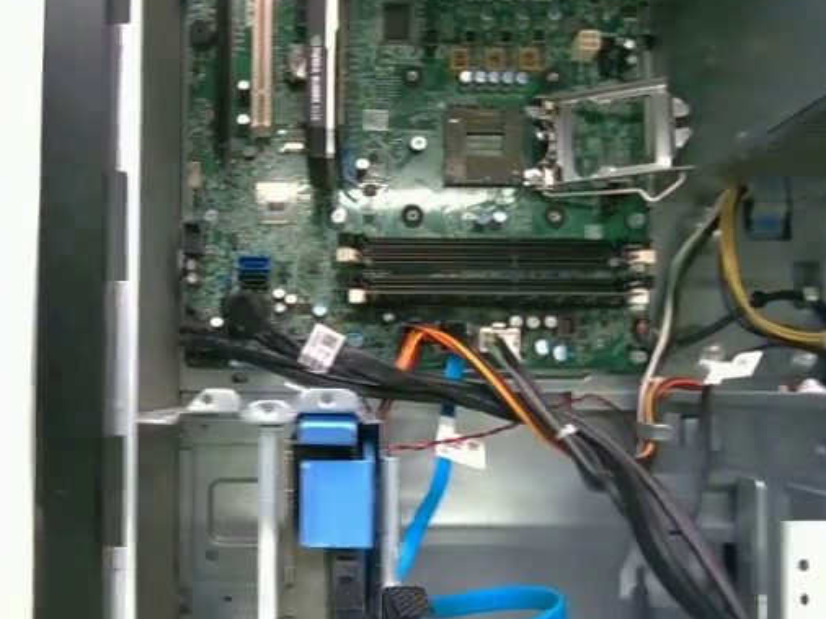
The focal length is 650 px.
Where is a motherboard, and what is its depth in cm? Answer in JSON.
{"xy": [404, 134], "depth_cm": 34.1}
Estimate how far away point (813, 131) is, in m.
0.256
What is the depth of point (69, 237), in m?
0.180
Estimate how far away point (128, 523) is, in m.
0.185
